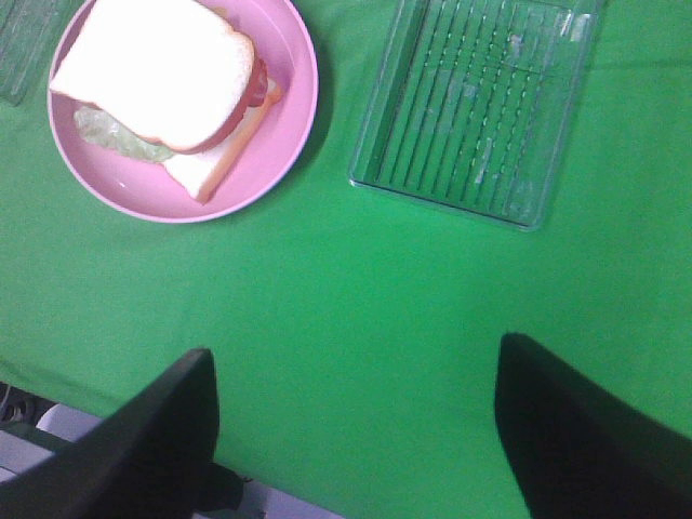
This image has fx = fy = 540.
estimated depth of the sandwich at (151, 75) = 15.7 inches.
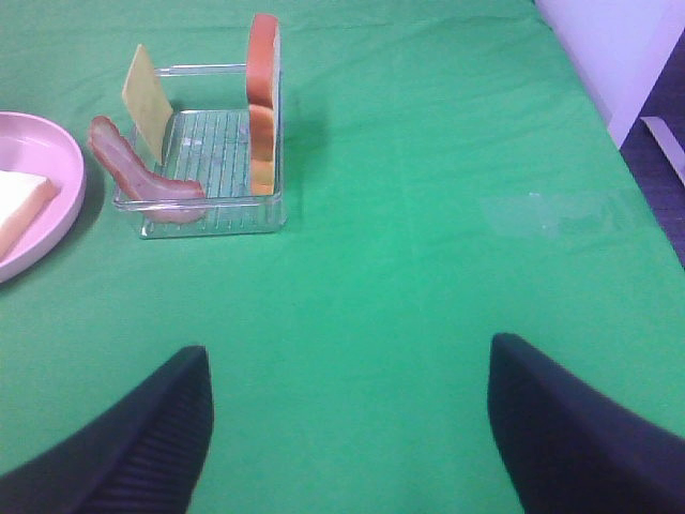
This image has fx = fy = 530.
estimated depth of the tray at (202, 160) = 20.4 inches.
